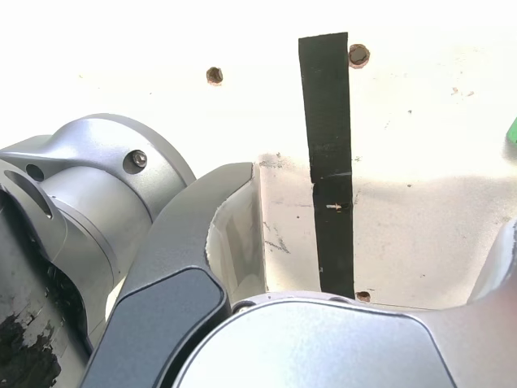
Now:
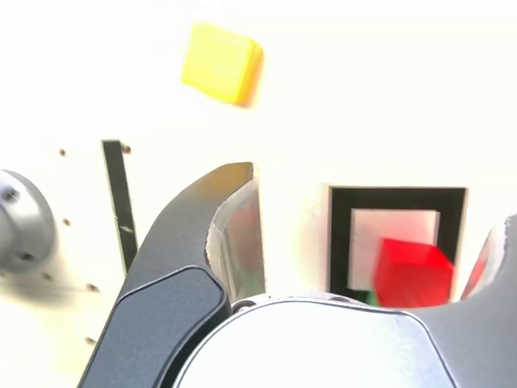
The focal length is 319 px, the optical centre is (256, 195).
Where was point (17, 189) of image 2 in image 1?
[142, 151]
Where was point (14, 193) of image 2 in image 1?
[138, 158]
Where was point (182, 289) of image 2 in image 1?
on the gripper
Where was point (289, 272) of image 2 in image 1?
out of view
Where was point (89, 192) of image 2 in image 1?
[265, 146]
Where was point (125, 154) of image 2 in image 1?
[353, 69]
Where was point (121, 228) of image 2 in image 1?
[323, 204]
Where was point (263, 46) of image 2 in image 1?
out of view
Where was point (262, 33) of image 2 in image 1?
out of view
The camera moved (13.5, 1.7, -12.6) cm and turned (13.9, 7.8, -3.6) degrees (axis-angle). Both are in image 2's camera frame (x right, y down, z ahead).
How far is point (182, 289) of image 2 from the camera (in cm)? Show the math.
In image 1: it moves with the camera, so can't triangulate
Depth: about 7.0 cm
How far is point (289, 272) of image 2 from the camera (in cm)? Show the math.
In image 1: out of view, so can't triangulate
Depth: about 27.1 cm
